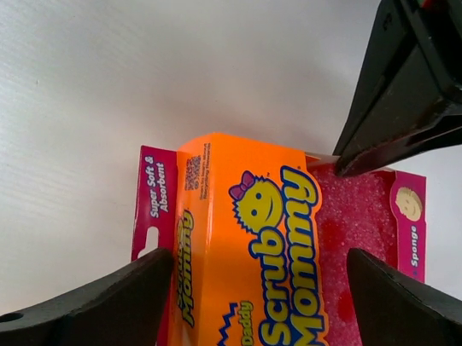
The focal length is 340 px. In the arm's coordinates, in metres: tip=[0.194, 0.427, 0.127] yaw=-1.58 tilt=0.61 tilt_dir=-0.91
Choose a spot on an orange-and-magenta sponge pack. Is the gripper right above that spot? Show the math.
Orange-and-magenta sponge pack: pixel (258, 219)
Spot straight below the gripper: (258, 252)
Gap right in the image ≈ -0.003 m
Gap up in the image ≈ 0.021 m
Image right, in the arm's axes = (cos(yaw), sin(yaw)) = (cos(-1.58), sin(-1.58)) = (-0.009, -1.000)
Image up, in the arm's axes = (-sin(yaw), cos(yaw)) = (1.000, -0.009)
Move = gap right · image right + gap up · image up = -0.003 · (-0.009, -1.000) + 0.021 · (1.000, -0.009) = (0.021, 0.003) m
New position = tip + move = (0.194, 0.427) + (0.021, 0.003) = (0.215, 0.430) m
Length of the move = √(0.021² + 0.003²) = 0.021 m
Lined up (within 0.02 m)? 0.021 ≥ 0.02, so no
